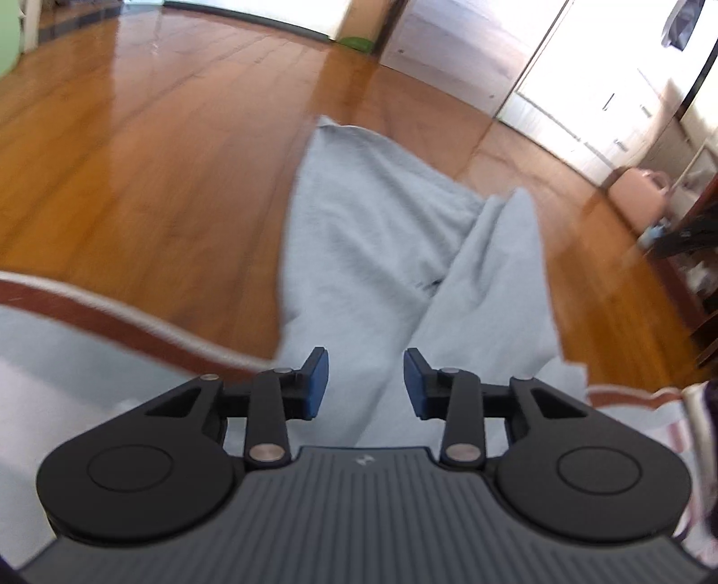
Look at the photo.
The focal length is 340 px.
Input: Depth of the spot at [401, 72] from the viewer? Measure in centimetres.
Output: 92.0 cm
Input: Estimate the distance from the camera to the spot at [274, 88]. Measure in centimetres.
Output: 44.8 cm
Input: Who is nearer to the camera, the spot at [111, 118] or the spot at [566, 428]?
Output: The spot at [566, 428]
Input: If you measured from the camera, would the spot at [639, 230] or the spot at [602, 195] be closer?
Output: The spot at [639, 230]
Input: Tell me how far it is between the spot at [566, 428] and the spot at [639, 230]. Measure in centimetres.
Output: 145.2 cm
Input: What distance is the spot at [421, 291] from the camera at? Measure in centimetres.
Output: 26.6 cm
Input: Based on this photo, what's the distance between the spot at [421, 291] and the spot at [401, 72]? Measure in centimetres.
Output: 96.7 cm
